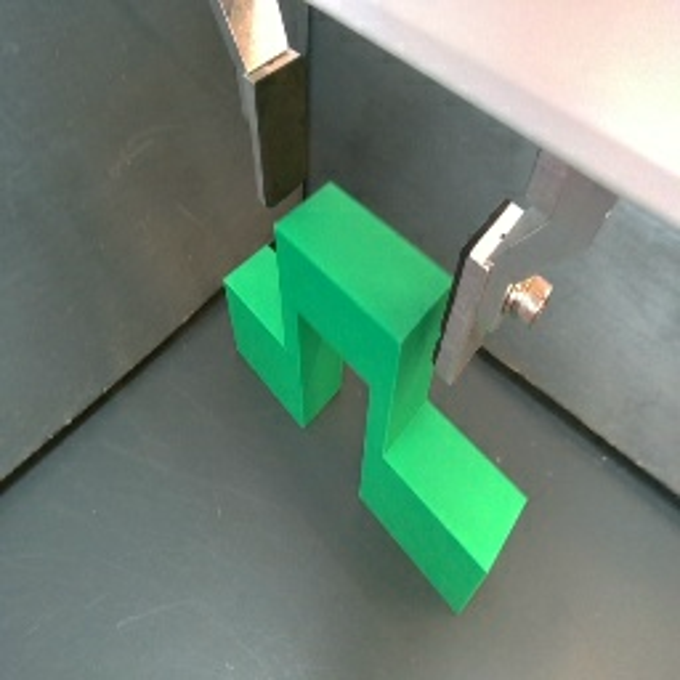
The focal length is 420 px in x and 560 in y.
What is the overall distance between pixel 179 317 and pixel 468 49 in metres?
0.217

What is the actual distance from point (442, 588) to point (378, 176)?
7.66 inches

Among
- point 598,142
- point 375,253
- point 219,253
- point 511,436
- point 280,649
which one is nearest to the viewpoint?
point 598,142

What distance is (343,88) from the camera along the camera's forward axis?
0.969 ft

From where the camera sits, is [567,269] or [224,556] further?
[567,269]

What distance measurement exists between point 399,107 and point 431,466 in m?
0.187

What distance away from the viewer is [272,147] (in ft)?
0.520

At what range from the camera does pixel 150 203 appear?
24.3 cm

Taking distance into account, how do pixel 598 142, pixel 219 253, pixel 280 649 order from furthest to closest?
pixel 219 253 → pixel 280 649 → pixel 598 142

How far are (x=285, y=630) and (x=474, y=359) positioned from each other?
0.156 meters

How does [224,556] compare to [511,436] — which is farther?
[511,436]

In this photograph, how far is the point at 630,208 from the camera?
21.7 centimetres

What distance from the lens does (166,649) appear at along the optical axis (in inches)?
6.91

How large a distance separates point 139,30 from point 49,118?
0.216 ft

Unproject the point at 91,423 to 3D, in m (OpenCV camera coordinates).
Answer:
(-0.133, 0.033, 0.228)

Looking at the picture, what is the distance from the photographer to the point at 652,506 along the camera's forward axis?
0.210 meters

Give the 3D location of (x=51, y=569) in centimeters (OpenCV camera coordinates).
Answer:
(-13.0, 7.9, 19.0)

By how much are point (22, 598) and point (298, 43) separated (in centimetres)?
30.2

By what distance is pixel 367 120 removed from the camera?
0.940 ft

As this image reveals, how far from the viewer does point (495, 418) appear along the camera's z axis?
23.4 centimetres

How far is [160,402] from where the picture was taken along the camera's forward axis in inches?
9.27

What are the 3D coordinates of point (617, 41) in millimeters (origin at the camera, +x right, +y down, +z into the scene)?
(41, -33, 59)
